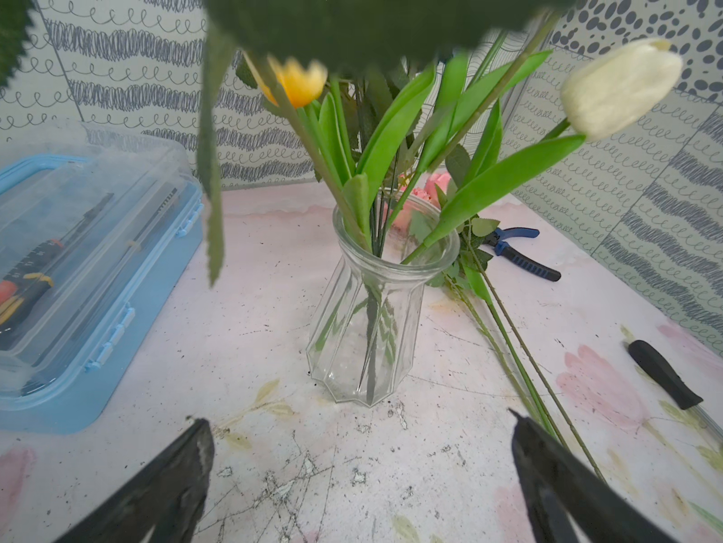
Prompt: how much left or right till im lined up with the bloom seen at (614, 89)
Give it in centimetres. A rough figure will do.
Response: 12 centimetres to the right

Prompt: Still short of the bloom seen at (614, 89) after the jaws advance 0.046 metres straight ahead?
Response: yes

